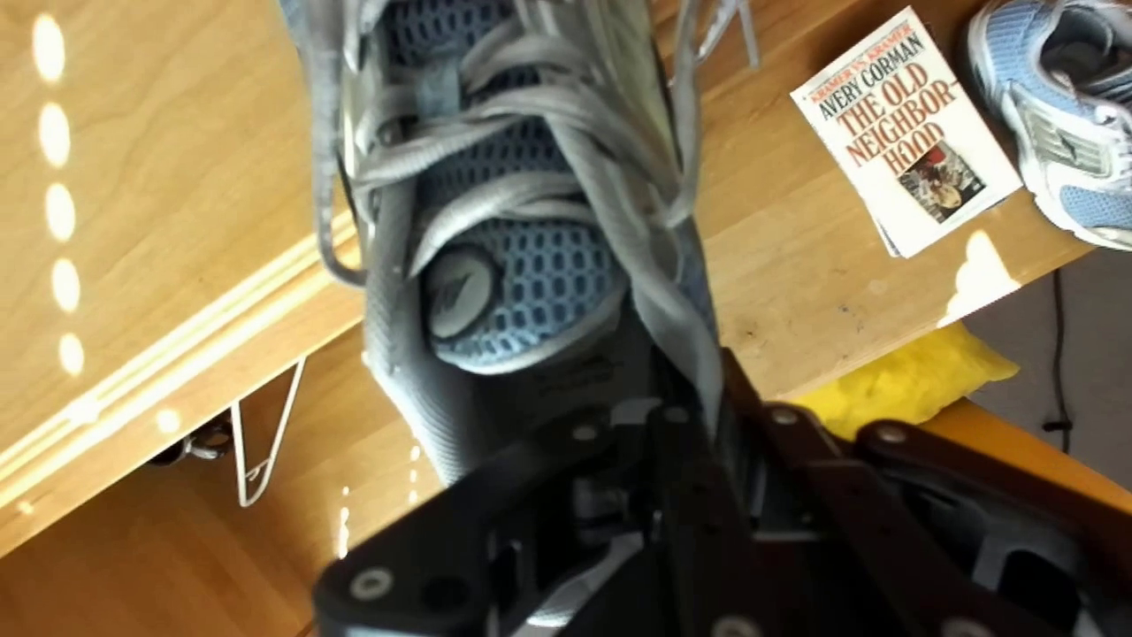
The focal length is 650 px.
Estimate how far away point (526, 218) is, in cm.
13.6
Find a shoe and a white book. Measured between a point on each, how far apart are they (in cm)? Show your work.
Shoe: pixel (1047, 47), depth: about 49.8 cm
White book: pixel (886, 107), depth: about 53.7 cm
Gap in the image plane: about 10.9 cm
Depth gap = 53.7 - 49.8 = 3.9 cm
Total distance = sqrt(gap in the image plane^2 + depth gap^2) = sqrt(10.9^2 + 3.9^2) = 11.6 cm
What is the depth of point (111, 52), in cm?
21.9
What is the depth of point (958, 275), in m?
0.610
